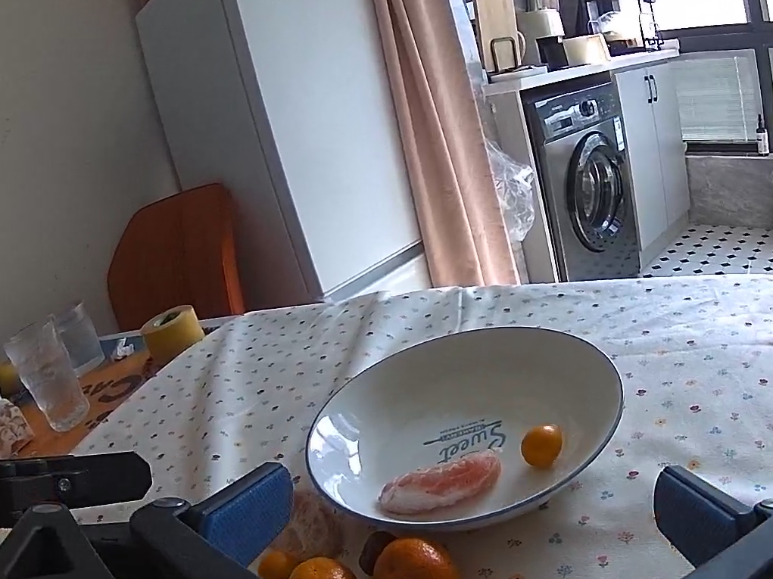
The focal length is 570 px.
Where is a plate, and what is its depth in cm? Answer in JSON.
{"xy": [447, 398], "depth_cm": 42.3}
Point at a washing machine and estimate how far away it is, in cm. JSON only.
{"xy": [578, 141], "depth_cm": 184.7}
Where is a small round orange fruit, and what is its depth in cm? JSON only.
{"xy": [414, 572], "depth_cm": 24.9}
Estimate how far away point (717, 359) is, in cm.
39.6
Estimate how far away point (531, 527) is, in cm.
30.2
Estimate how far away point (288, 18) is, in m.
1.018
